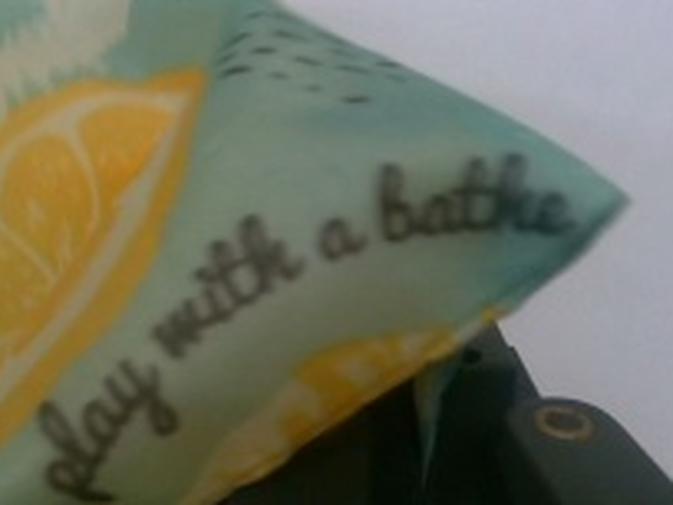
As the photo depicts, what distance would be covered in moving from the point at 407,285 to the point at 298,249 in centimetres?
1.1

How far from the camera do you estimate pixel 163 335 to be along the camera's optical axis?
0.066 m

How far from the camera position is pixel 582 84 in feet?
0.662

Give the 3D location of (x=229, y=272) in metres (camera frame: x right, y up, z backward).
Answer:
(-0.010, -0.002, -0.067)

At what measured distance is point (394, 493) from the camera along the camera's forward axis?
8.0 centimetres

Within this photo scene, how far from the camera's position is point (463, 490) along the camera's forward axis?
8.1 cm

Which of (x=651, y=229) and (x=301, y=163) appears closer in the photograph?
(x=301, y=163)

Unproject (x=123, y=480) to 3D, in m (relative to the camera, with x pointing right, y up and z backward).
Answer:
(-0.020, -0.021, -0.065)

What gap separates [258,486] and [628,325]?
0.129 meters

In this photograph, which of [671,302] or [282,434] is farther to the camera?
[671,302]

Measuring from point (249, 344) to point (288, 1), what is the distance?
0.188 m

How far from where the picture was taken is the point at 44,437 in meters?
0.066

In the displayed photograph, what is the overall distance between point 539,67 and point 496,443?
6.16 inches

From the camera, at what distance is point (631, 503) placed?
60 mm

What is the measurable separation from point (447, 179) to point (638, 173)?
0.137 m

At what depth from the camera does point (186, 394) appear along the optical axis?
0.065m

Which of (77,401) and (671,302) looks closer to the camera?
(77,401)

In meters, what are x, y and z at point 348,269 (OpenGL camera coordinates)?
(0.001, -0.002, -0.067)

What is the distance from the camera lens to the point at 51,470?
65mm

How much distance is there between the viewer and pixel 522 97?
0.661 ft
